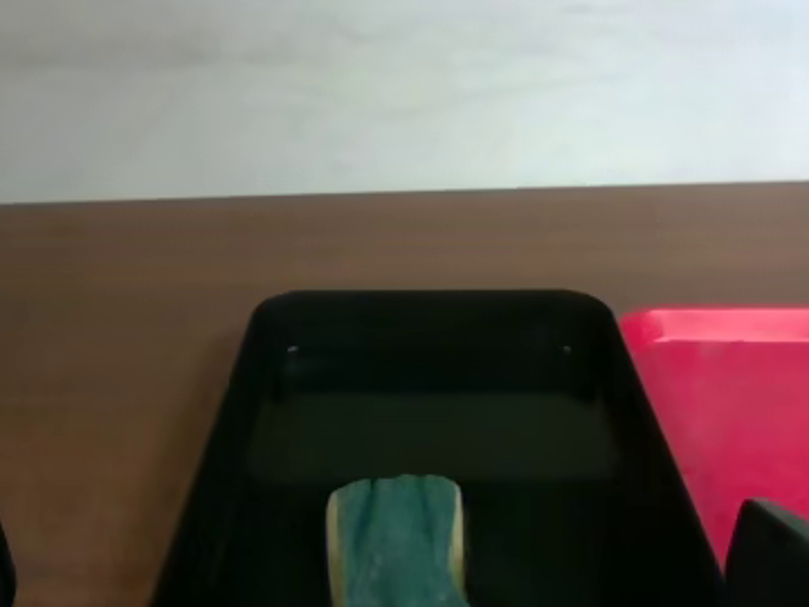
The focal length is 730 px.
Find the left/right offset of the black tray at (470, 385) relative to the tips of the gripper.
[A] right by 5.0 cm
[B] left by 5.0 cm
[A] right by 5.0 cm
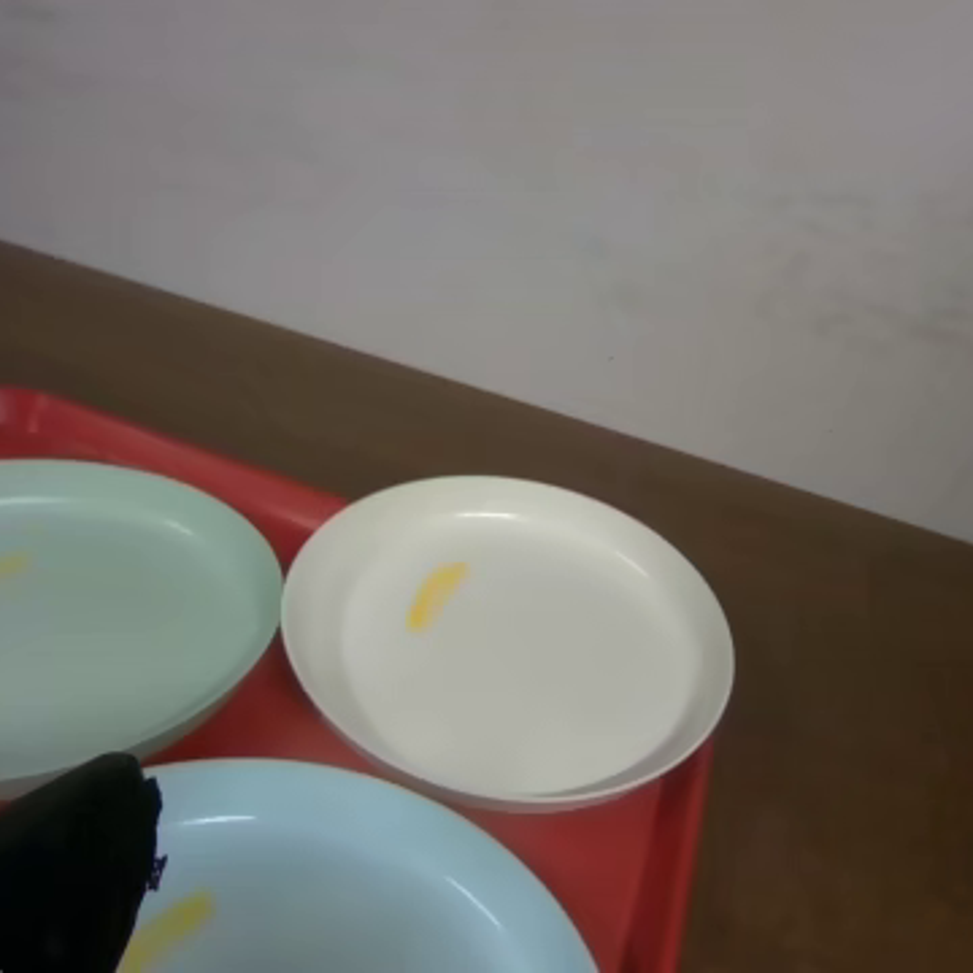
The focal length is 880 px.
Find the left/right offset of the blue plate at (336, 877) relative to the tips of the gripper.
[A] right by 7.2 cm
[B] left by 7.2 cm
[B] left by 7.2 cm
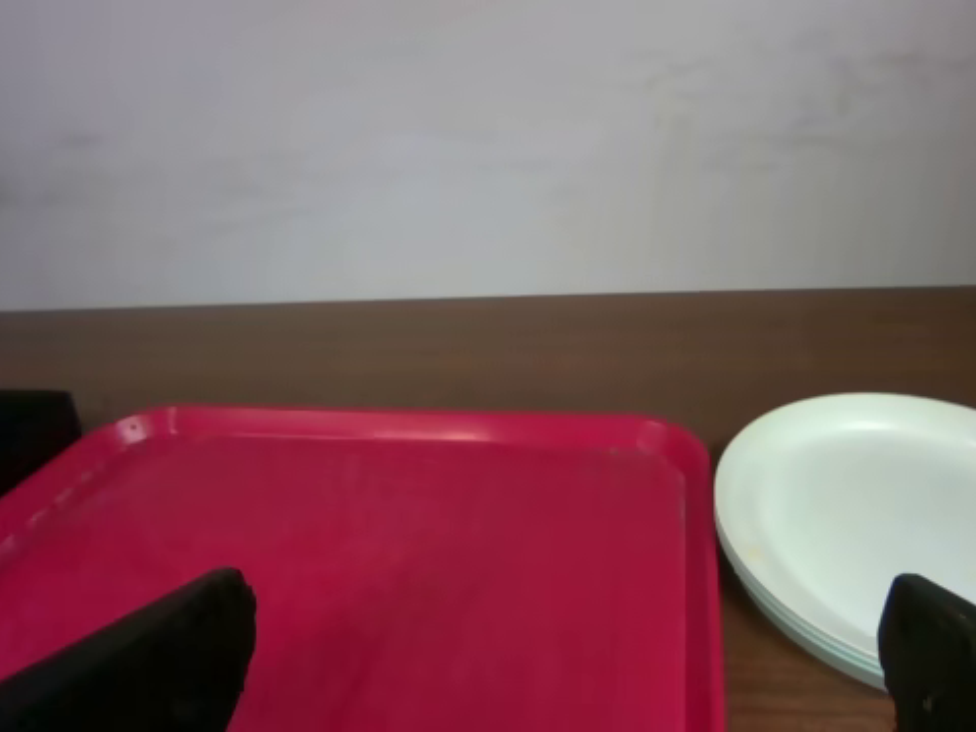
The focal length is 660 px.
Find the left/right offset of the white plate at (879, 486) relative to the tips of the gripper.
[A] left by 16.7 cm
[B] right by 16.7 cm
[B] right by 16.7 cm
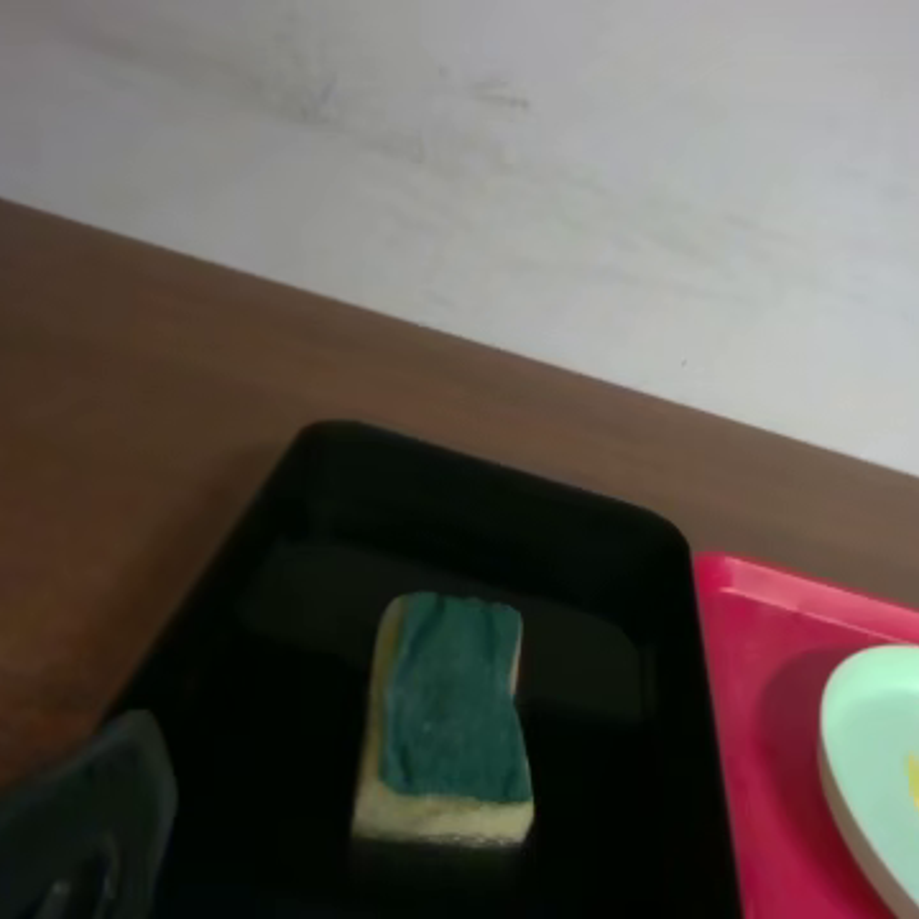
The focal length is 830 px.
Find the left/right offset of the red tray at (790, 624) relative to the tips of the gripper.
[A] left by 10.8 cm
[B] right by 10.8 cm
[B] right by 10.8 cm
